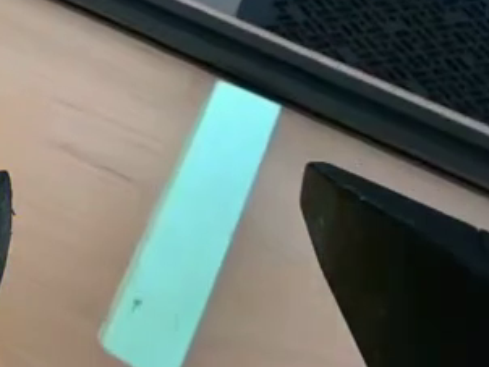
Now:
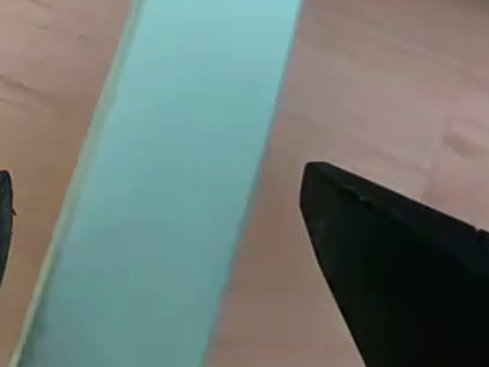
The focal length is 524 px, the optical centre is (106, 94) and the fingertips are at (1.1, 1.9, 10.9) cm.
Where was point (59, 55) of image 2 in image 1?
[143, 160]
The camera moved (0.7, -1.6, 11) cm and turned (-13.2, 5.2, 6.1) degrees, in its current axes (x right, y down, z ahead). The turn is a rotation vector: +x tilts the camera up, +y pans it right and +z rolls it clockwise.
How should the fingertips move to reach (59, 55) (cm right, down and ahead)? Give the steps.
In image 1: (143, 160)
Lens distortion: small
Without the rotation = (143, 160) rotated by (13.2, -5.2, -6.1) degrees = (96, 37)
Parallax in x = 96 - 59 = 37 px
Pixels from centre = 96 - 106 = -10 px
Depth = (focal length * move right - pixels from centre * move ahead) / parallax = (524 * 0.7 - (-10) * 11) / 37 = (366.8 - (-110)) / 37 = 476.8 / 37 = 12.9 cm
Right of the camera = (x - centre x) * depth / focal length = (59 - 106) * 12.9 / 524 = -1.2 cm
Down from the camera = (y - centre y) * depth / focal length = (55 - 94) * 12.9 / 524 = -1.0 cm
From the fingertips = (right, down, depth) - fingertips = (-1.2, -1.0, 12.9) - (1.1, 1.9, 10.9) = (-2.3, -2.9, 2.0) cm
Would the fingertips close on that exact spot? no
